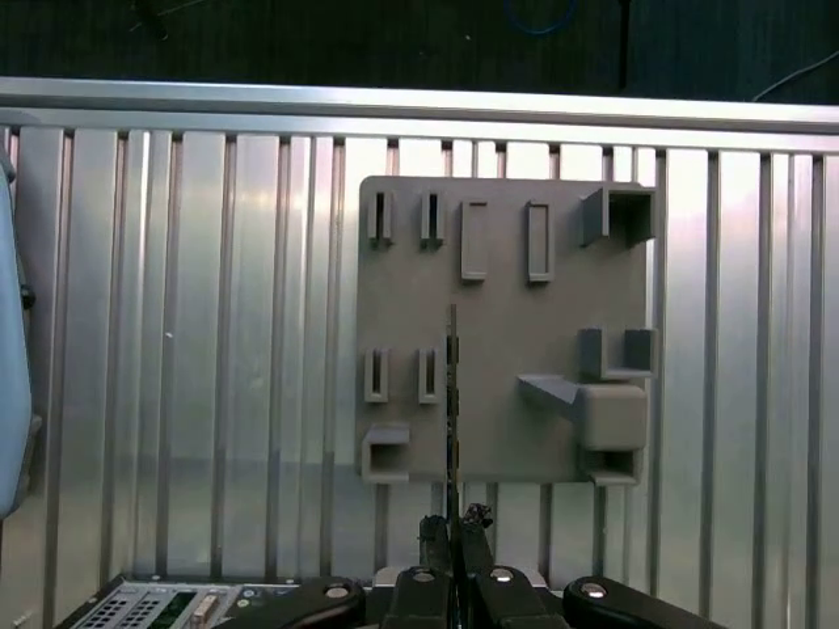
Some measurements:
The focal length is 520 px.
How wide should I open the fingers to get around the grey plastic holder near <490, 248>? 0.198 metres
